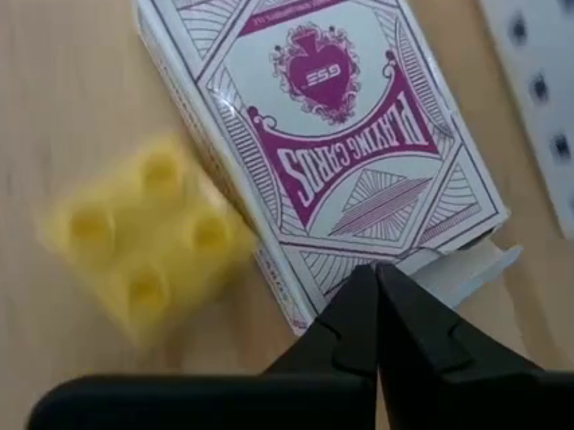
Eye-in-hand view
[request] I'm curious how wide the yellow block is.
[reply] 32 millimetres.
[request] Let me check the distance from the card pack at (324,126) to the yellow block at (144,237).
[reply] 48 millimetres.
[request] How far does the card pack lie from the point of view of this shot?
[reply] 106 millimetres.
